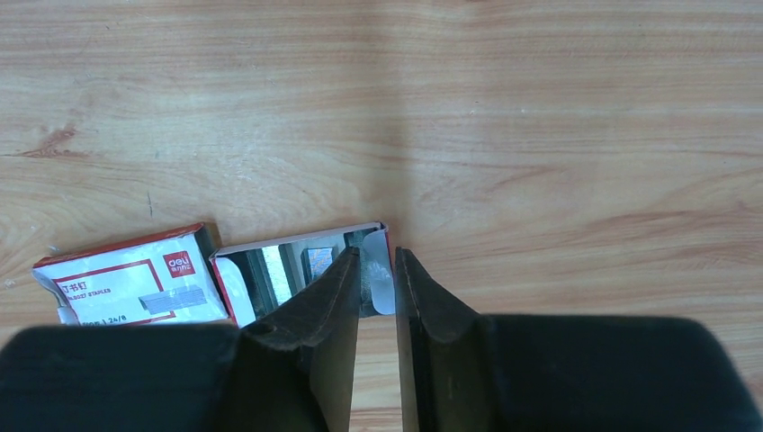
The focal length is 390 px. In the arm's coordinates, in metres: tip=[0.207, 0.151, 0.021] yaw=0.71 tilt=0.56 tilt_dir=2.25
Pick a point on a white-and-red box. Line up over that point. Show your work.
White-and-red box: pixel (136, 281)
Going straight down, the gripper lands at: (362, 258)
Error right in the image ~ -0.089 m
Error up in the image ~ -0.007 m
Image right, in the arm's axes = (cos(yaw), sin(yaw)) = (cos(0.71), sin(0.71)) = (0.758, 0.652)
Image up, in the arm's axes = (-sin(yaw), cos(yaw)) = (-0.652, 0.758)
Move = error right * image right + error up * image up = -0.089 * (0.758, 0.652) + (-0.007) * (-0.652, 0.758) = (-0.063, -0.063) m
Goal = tip + move = (0.207, 0.151) + (-0.063, -0.063) = (0.144, 0.088) m
Distance to move = sqrt((-0.063)**2 + (-0.063)**2) = 0.089 m
Lined up before the move (within 0.02 m)? 0.089 >= 0.02, so no
